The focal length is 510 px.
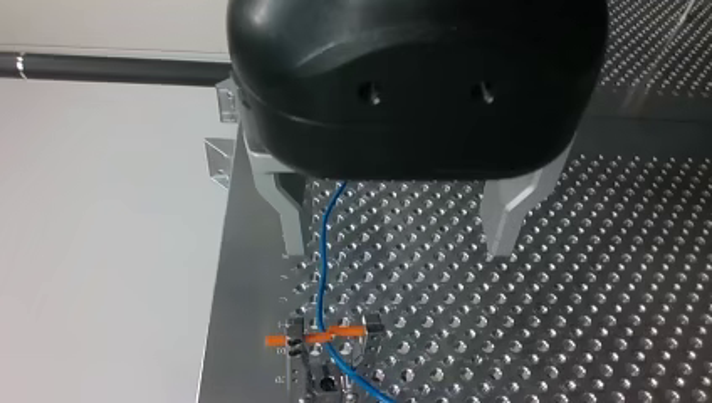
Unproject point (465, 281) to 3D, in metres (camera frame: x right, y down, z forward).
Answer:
(0.081, 0.050, 0.396)

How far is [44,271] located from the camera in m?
0.38

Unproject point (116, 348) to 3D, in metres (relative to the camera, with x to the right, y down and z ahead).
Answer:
(-0.164, 0.088, 0.342)

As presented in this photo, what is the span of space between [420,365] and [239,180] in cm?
22.2

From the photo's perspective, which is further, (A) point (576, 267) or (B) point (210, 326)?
(A) point (576, 267)

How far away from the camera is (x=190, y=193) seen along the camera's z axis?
1.491 feet

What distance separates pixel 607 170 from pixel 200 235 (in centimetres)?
39.1

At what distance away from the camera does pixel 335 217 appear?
0.43 meters

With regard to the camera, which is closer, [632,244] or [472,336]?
[472,336]

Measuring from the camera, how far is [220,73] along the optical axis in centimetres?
60.9

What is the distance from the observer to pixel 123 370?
1.087ft

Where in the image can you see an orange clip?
(314,336)

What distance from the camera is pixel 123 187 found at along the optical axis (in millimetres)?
455

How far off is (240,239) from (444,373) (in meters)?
0.18

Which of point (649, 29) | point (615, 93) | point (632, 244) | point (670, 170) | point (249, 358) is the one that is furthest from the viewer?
point (649, 29)

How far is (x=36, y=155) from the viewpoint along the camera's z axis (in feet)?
1.57

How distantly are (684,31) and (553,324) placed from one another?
0.61 metres

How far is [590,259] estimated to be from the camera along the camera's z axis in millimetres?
424
